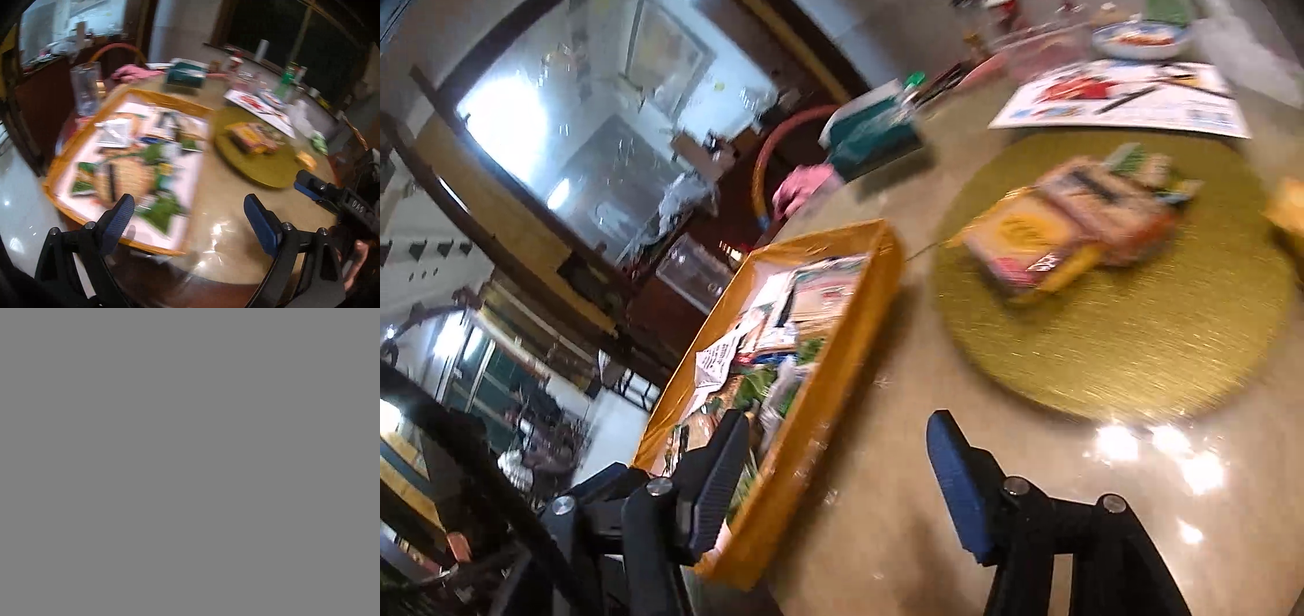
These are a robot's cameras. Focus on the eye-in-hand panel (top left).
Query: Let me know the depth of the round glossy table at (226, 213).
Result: ~0.251 m.
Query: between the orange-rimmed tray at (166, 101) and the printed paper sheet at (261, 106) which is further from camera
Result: The printed paper sheet.
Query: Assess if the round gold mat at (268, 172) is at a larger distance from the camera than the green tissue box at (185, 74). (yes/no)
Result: No.
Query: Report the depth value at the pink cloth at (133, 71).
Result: ~0.488 m.
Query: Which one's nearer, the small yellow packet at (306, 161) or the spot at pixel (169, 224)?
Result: The spot at pixel (169, 224).
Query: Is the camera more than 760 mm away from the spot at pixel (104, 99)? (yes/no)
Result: No.
